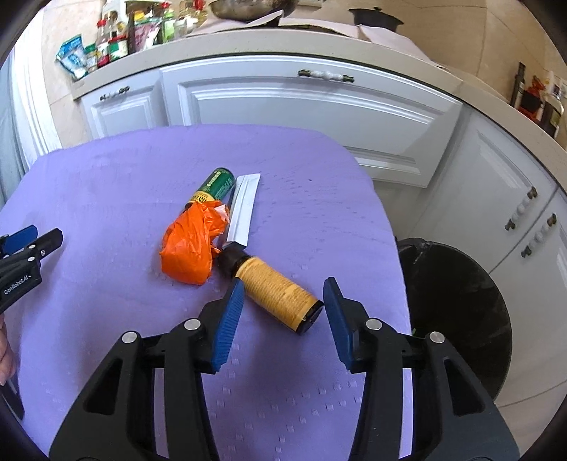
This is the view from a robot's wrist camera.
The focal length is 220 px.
> Quick check: width of the yellow-labelled bottle seen at (279, 290)? Answer in centimeters.
2.2 centimetres.
> Which of these is closer to the viewer: the purple tablecloth seen at (106, 184) or the yellow-labelled bottle seen at (279, 290)?
The yellow-labelled bottle.
> Out of the crumpled orange plastic bag seen at (189, 244) and the green bottle seen at (214, 184), which is closer in?
The crumpled orange plastic bag.
> Which sits closer to the camera, the white folded paper strip seen at (243, 209) or the black trash bin seen at (457, 304), in this frame?
The white folded paper strip.
> Based on this photo, what's the distance between the black trash bin seen at (457, 304) and the crumpled orange plastic bag seen at (189, 244)? Answer in centimeters.
40.5 centimetres.
